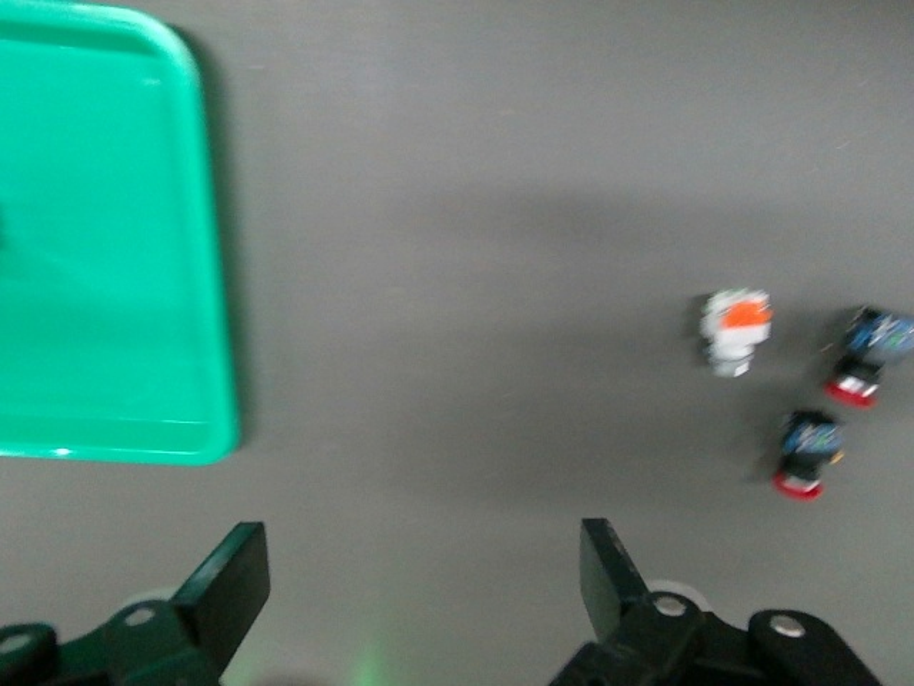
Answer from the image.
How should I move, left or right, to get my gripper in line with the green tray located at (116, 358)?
left
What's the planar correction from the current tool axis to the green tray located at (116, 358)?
27.3 centimetres left; 3.0 centimetres up
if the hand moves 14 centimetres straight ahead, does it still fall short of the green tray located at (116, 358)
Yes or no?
yes
